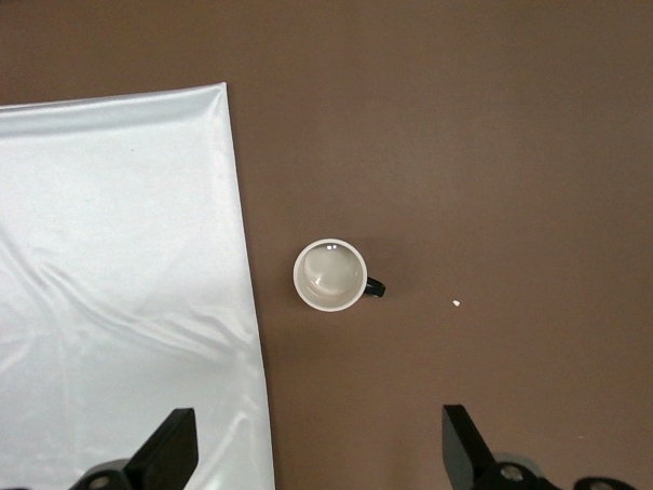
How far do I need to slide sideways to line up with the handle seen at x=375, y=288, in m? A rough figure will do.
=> That's 0.05 m to the right.
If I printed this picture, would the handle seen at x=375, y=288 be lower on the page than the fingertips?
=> No.
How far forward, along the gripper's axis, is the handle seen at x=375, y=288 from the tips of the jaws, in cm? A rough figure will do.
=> Still 44 cm.
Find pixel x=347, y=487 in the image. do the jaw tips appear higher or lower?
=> In the image, the jaw tips appear higher than pixel x=347, y=487.
